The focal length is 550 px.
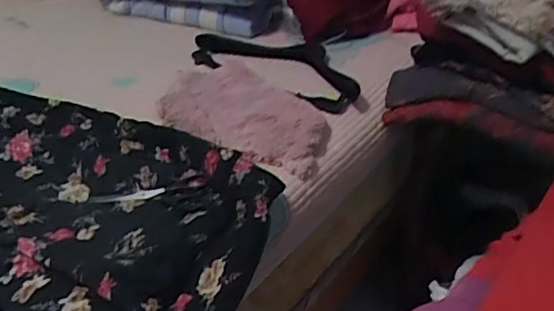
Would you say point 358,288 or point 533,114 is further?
point 358,288

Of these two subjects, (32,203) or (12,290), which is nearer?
(12,290)

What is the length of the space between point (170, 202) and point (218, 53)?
0.455 m

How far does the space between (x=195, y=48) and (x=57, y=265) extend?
603 mm

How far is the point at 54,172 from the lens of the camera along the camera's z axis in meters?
0.688

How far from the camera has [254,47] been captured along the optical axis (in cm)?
108.7

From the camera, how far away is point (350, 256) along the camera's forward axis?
3.010ft

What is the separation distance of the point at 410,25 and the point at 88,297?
82.1 cm

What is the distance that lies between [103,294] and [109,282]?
1.3cm

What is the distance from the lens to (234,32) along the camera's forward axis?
3.595 ft

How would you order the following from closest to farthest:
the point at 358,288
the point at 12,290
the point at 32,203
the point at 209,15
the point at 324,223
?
the point at 12,290 < the point at 32,203 < the point at 324,223 < the point at 358,288 < the point at 209,15

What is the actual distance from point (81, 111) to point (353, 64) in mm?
470

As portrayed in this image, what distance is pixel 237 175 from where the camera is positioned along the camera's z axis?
0.635 meters

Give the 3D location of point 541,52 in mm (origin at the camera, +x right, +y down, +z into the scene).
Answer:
(322, -126, 663)

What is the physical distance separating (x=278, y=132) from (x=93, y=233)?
0.280 meters

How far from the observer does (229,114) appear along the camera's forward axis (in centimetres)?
79.6

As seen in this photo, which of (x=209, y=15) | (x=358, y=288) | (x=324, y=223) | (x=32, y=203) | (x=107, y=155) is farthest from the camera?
(x=209, y=15)

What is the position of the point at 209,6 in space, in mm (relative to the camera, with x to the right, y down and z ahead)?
(-144, -318, 1166)

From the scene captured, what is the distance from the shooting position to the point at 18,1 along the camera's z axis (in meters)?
1.741

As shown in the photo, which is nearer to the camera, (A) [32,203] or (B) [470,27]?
(A) [32,203]

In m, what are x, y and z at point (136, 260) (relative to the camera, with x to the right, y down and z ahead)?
(-0.143, 0.107, 0.553)

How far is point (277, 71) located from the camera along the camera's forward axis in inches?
37.50

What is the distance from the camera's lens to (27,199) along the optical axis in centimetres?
63.1
